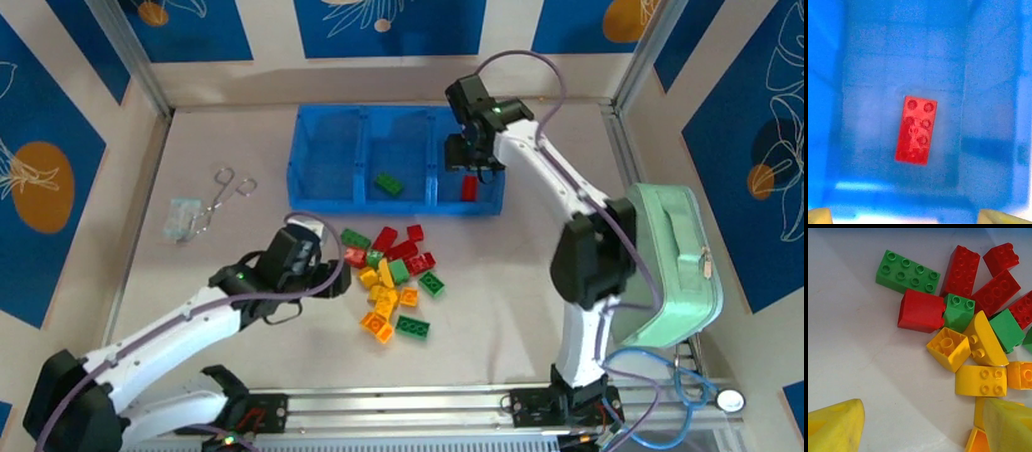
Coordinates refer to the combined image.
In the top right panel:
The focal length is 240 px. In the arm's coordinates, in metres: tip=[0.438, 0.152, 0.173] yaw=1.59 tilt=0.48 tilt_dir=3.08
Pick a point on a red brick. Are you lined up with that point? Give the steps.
Red brick: pixel (916, 129)
Spot straight below the gripper: (898, 169)
Offset right in the picture ≈ 0.017 m
Offset up in the picture ≈ 0.042 m
Picture right, in the arm's axes = (cos(yaw), sin(yaw)) = (cos(1.59), sin(1.59)) = (-0.019, 1.000)
Picture up, in the arm's axes = (-sin(yaw), cos(yaw)) = (-1.000, -0.019)
Move = offset right · picture right + offset up · picture up = 0.017 · (-0.019, 1.000) + 0.042 · (-1.000, -0.019) = (-0.042, 0.016) m
Goal = tip + move = (0.438, 0.152) + (-0.042, 0.016) = (0.396, 0.168) m
Length of the move = √((-0.042)² + 0.016²) = 0.045 m
Lined up (within 0.02 m)? 0.045 ≥ 0.02, so no
